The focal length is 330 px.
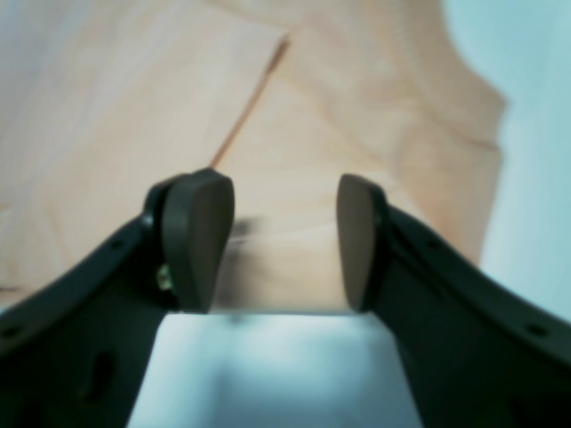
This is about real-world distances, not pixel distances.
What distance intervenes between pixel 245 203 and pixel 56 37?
0.549 feet

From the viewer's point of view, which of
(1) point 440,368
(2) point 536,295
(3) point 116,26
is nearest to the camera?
(1) point 440,368

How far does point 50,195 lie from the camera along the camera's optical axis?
18.0 centimetres

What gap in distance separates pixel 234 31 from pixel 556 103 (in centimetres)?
15.6

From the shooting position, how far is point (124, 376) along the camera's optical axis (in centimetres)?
7.3

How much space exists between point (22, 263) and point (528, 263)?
0.25m

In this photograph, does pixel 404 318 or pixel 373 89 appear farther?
pixel 373 89

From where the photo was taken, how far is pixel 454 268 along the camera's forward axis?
2.75 inches

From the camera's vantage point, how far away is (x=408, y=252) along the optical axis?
78mm

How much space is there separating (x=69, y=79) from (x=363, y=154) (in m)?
0.18

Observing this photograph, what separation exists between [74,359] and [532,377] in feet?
0.25

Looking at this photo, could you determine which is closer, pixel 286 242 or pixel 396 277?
pixel 396 277

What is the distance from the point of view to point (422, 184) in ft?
0.48

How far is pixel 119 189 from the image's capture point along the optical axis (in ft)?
0.56

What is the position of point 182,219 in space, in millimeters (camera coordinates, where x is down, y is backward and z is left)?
(1, -80, 25)

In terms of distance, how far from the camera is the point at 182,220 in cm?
8.0

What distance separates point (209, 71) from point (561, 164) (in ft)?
0.56

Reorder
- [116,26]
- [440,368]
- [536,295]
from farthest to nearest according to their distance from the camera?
[116,26] → [536,295] → [440,368]

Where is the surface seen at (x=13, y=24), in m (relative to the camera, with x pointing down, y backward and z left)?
(-0.125, -0.208, 0.180)

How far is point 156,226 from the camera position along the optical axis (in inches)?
3.26

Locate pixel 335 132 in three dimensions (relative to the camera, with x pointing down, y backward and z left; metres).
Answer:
(-0.039, -0.158, -0.024)

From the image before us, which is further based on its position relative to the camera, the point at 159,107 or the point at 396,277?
the point at 159,107

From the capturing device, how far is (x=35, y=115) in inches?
7.54
